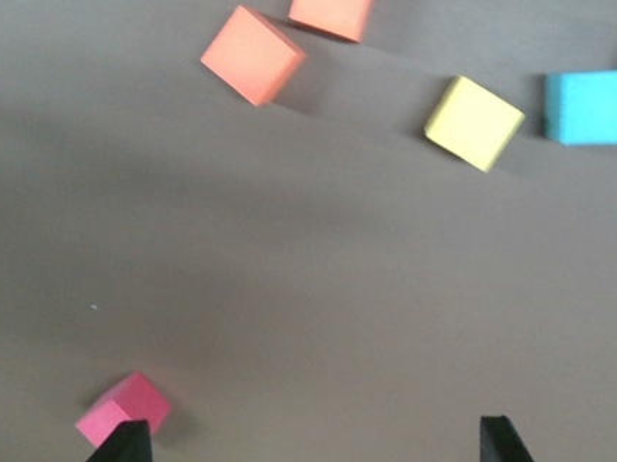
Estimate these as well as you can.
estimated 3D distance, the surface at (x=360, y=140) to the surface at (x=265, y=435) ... 0.36 m.
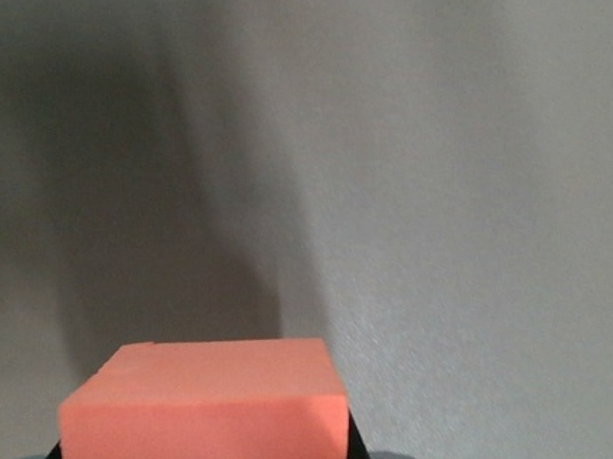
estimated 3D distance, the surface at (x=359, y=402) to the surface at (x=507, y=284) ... 0.07 m.
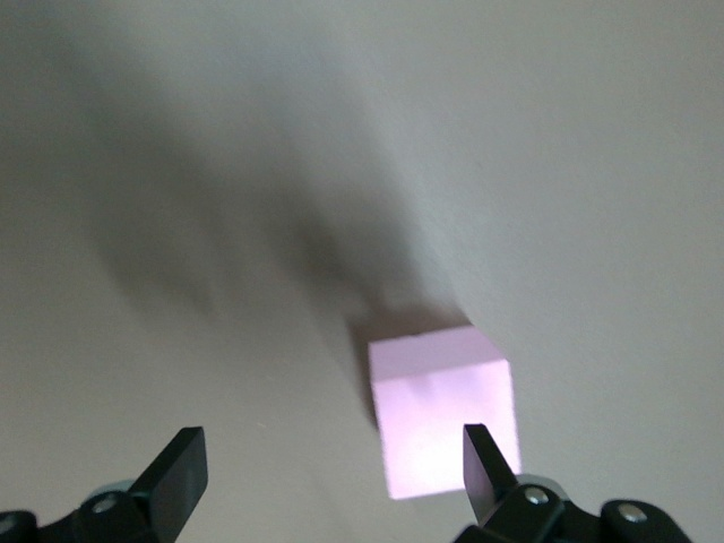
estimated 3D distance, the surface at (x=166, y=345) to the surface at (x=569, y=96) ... 0.26 m.
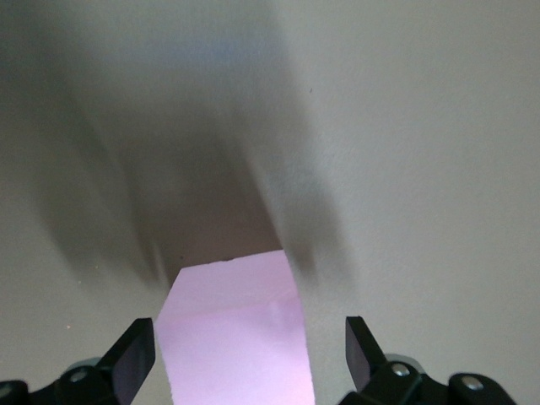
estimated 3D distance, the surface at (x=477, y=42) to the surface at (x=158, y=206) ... 0.20 m.
